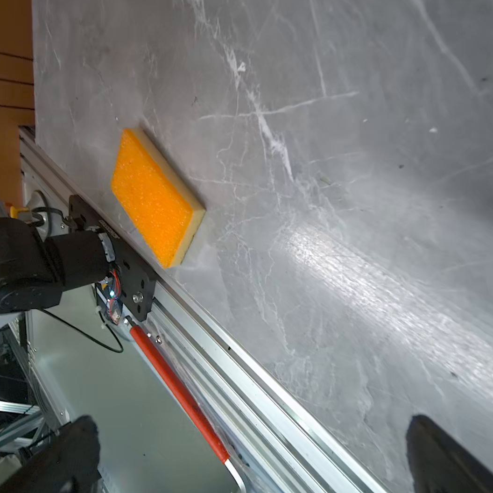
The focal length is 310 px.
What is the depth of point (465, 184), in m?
0.156
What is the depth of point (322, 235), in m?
0.211
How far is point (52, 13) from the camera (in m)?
0.390
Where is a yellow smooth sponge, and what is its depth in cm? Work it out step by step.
Pixel: (164, 209)
Edges: (120, 143), (188, 245)
Size in the image = √((188 - 120)² + (245 - 143)²) = 123 px
Real size ≈ 11.8 cm
Depth = focal length · real size / size in the image = 310 · 11.8 / 123 = 29.7 cm
